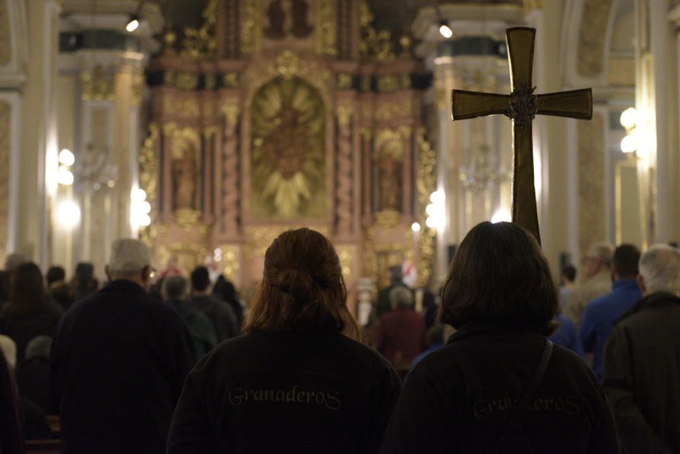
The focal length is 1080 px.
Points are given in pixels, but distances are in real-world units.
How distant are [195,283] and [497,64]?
14050mm

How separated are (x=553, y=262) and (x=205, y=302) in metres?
6.71

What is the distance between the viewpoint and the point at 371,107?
85.4 feet

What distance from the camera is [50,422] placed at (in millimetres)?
6320

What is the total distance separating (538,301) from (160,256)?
22.5m

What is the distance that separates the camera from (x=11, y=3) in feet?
43.7

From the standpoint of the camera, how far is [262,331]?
3.19 meters

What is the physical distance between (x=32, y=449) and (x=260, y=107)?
20.8m

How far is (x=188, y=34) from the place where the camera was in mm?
25875

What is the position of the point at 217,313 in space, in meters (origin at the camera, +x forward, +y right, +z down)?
(8.38, -0.95, 0.67)

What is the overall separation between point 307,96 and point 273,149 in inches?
58.8

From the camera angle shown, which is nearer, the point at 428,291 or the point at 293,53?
the point at 428,291

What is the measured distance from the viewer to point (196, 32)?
26.0m

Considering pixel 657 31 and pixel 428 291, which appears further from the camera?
pixel 428 291

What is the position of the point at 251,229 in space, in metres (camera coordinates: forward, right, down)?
(25.53, -2.10, 0.06)

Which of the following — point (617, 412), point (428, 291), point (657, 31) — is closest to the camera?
point (617, 412)

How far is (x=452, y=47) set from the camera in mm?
21562

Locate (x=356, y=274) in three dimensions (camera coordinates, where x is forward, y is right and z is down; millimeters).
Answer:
(25281, 391, 1109)

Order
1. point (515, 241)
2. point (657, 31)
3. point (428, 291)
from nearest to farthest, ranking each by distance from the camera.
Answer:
point (515, 241), point (657, 31), point (428, 291)

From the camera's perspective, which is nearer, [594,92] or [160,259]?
[594,92]

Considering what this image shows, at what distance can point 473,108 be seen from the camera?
425 cm

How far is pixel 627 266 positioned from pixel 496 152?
15161 mm

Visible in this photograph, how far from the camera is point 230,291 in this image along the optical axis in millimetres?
10367
